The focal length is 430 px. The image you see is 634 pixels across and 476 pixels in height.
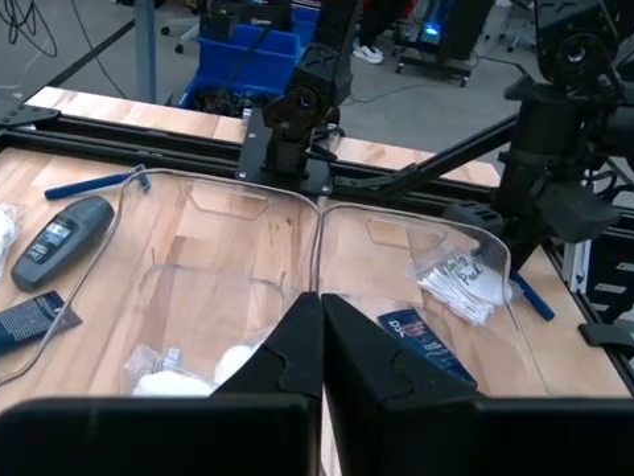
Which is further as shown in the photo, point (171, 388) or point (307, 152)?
point (307, 152)

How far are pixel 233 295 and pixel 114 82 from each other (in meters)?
2.571

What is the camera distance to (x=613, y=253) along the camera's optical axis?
63.2cm

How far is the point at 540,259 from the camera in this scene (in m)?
0.580

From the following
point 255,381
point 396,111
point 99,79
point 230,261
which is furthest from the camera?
point 396,111

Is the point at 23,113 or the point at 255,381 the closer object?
the point at 255,381

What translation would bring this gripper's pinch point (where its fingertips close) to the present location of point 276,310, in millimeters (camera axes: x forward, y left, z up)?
(308, 41, -51)

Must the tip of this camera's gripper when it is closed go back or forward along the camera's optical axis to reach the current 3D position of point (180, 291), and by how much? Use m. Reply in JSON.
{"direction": "forward", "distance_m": 0.299}

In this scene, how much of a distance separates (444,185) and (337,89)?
24.1 centimetres

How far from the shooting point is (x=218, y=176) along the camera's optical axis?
0.559 meters

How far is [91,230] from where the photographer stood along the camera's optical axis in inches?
15.92

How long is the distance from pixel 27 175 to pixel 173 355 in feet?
1.036

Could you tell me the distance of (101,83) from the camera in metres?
2.449

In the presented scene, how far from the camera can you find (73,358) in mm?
332

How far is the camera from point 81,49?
2.772 m

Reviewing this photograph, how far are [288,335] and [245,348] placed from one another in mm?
260

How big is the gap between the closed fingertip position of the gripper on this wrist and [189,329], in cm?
30.0

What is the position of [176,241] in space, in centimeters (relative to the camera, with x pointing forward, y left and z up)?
(46.0, 15.5, -0.4)

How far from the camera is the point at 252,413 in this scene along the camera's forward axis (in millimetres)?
35

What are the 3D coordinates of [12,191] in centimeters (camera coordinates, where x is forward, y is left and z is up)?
(46.2, 35.0, 5.4)

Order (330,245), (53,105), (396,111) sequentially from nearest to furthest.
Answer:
(330,245) < (53,105) < (396,111)

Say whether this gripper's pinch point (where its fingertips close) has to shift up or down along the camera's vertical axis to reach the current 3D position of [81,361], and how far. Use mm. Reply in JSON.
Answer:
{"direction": "down", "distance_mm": 81}

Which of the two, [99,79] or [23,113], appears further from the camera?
[99,79]

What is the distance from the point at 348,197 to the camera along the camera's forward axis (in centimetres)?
58.1

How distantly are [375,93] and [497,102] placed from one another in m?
1.098

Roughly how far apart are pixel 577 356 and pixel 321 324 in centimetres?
47.3

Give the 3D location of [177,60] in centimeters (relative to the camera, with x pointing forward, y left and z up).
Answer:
(293.5, 98.3, 124.9)
